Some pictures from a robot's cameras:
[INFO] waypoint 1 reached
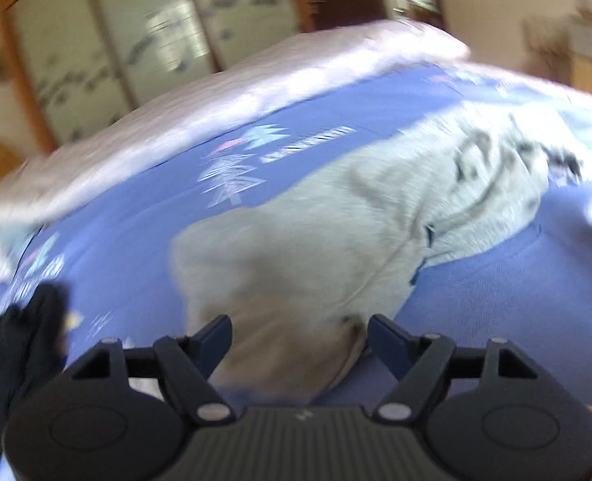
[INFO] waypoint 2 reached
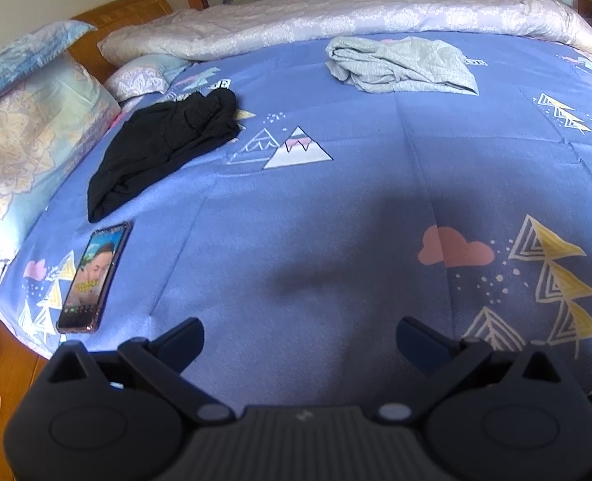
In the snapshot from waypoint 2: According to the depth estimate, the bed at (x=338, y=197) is 32 centimetres from the camera.
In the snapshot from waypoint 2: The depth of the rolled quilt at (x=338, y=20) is 74 centimetres.
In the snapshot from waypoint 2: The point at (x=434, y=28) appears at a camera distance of 68 centimetres.
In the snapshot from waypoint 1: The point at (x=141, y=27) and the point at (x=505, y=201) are 225 centimetres apart.
